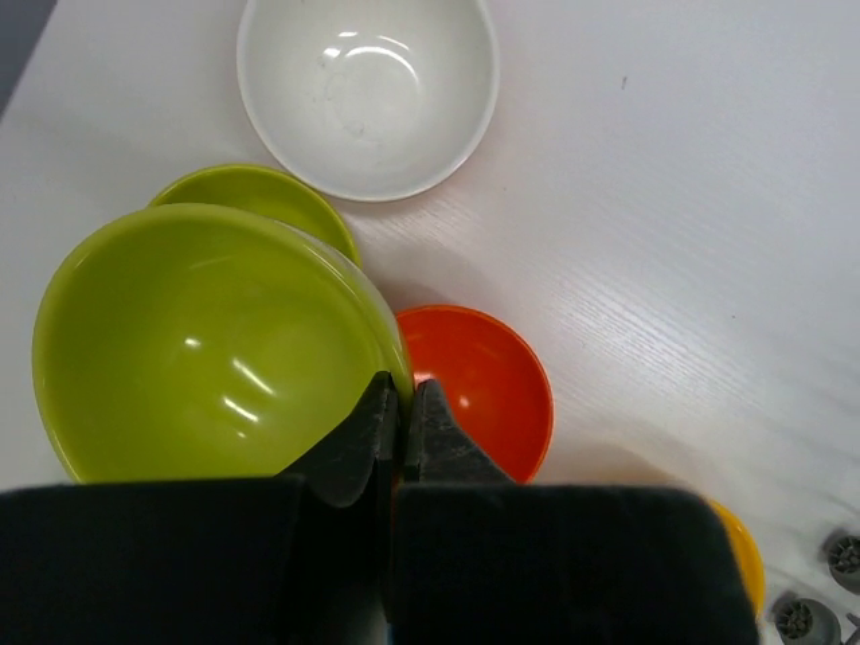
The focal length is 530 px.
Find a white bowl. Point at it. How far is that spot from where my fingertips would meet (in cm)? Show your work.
Where the fingertips would meet: at (413, 387), depth: about 14.9 cm
White bowl: at (368, 94), depth: about 27.4 cm
Forward = object depth - fingertip depth = 27.4 - 14.9 = 12.5 cm
Right of the fingertips: about -2.8 cm
Down from the fingertips: about -13.9 cm
Distance = sqrt(forward^2 + right^2 + down^2) = sqrt(12.5^2 + (-2.8)^2 + (-13.9)^2) = 18.9 cm
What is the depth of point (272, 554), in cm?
3.5
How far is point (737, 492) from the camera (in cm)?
32.6
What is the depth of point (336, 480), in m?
0.077
